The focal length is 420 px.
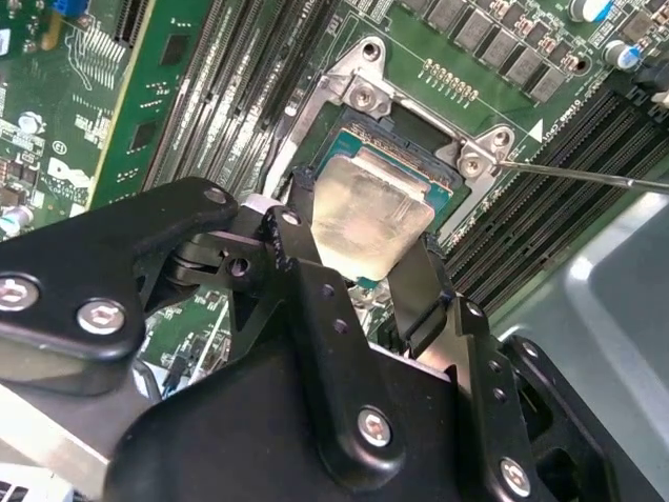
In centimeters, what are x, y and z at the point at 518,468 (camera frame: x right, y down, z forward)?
(3.1, 3.6, 6.9)

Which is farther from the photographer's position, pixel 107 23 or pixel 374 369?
pixel 107 23

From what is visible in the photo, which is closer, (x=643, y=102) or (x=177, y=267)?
(x=177, y=267)

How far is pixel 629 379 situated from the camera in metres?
0.138

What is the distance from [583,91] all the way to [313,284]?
0.391 feet

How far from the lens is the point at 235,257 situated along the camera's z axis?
4.06 inches

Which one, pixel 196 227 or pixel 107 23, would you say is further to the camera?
pixel 107 23

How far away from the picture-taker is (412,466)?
0.221ft

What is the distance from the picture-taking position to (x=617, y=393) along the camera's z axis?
0.140 m

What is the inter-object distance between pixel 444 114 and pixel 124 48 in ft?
0.357

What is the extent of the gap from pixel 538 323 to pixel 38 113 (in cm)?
21.4

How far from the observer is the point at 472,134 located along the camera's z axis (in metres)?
0.148

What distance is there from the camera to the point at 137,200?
88mm

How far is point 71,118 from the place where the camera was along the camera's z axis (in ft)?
0.486

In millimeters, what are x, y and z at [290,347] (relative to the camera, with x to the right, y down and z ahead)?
(-8, 18, 77)

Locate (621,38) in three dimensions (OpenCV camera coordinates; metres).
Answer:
(0.090, -0.067, 0.130)

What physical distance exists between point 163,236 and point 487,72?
11.4 cm

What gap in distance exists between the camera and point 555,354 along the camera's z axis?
16.6 cm

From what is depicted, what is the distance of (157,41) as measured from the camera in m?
0.109

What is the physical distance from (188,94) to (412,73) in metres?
0.075

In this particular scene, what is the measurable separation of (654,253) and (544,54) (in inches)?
3.32

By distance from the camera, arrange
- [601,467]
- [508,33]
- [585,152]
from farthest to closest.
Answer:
[585,152] > [508,33] > [601,467]

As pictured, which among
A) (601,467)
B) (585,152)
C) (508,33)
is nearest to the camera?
(601,467)
